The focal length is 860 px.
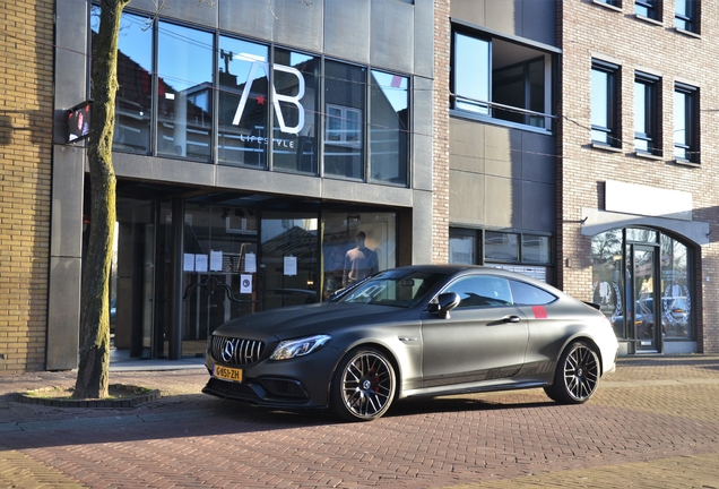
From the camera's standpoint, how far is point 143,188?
45.7 ft

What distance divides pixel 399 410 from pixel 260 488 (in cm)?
388

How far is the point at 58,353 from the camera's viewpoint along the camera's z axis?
11.7 meters

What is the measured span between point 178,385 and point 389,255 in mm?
6625

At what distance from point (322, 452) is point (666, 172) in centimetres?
1682

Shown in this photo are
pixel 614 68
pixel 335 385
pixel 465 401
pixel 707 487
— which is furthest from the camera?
pixel 614 68

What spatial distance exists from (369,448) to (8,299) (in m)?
6.53

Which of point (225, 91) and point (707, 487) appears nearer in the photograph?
point (707, 487)

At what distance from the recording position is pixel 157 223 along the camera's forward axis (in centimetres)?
1434

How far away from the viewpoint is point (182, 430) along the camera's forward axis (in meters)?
7.62

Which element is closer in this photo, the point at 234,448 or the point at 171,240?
the point at 234,448

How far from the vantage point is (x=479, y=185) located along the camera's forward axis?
1747 centimetres

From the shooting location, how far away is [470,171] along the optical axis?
1730cm

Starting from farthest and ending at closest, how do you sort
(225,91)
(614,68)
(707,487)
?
(614,68) → (225,91) → (707,487)

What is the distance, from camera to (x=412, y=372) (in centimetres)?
847

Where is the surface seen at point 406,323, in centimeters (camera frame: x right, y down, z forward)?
(47, 78, 852)

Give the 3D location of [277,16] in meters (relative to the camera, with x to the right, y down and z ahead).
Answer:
(-1.35, -3.75, 14.12)

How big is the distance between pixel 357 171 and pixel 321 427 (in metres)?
8.02

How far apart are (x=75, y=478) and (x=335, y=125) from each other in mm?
10258

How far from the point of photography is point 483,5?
1775 centimetres

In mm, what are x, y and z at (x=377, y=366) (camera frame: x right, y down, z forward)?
(167, 1160, 8188)

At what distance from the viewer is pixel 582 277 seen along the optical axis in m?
19.1

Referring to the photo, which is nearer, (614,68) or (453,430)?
(453,430)
